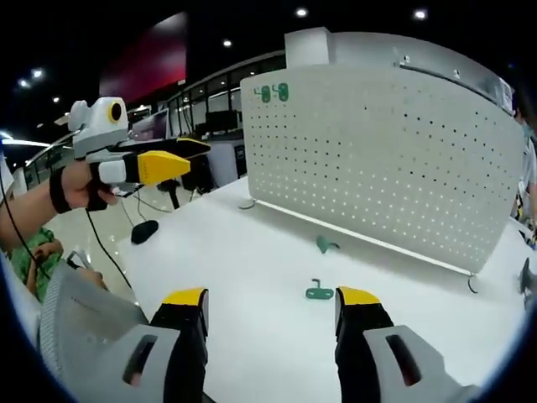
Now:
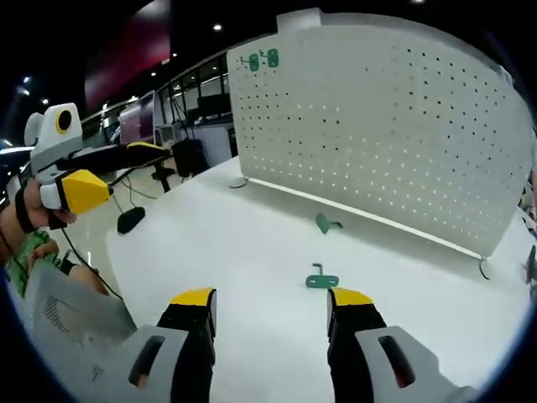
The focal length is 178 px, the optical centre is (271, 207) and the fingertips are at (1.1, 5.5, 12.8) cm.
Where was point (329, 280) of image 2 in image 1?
[325, 292]
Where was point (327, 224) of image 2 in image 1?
[326, 245]
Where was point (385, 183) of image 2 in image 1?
[379, 210]
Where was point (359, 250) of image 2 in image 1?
[354, 268]
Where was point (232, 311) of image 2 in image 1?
[238, 319]
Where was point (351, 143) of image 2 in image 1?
[350, 174]
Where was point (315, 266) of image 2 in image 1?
[314, 281]
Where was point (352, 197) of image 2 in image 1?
[349, 222]
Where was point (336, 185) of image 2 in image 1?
[335, 210]
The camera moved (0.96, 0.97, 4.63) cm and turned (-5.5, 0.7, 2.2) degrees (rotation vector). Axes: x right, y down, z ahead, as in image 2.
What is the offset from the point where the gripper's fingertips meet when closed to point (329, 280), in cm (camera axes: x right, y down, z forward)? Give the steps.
Same point in image 1: (325, 292)
Lens distortion: too large to triangulate
Depth ≈ 21.1 cm
Right of the camera ≈ 7.6 cm
Down from the camera ≈ 9.6 cm
From the fingertips = (right, down, depth) − fingertips = (7.6, 9.6, 21.1) − (1.1, 5.5, 12.8) = (6.5, 4.1, 8.3) cm
Between the fingers? no
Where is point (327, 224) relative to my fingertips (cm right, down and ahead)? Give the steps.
Same point in image 1: (326, 245)
Lens distortion: small
With the camera's turn undone = (326, 245) rotated by (5.5, -0.7, -2.2) degrees = (324, 225)
Shift in x = 324 − 327 = -3 px, too small to triangulate
Depth ≈ 29.6 cm
Right of the camera ≈ 9.7 cm
Down from the camera ≈ 3.0 cm
From the fingertips = (right, down, depth) − fingertips = (9.7, 3.0, 29.6) − (1.1, 5.5, 12.8) = (8.6, -2.5, 16.8) cm
Between the fingers? no
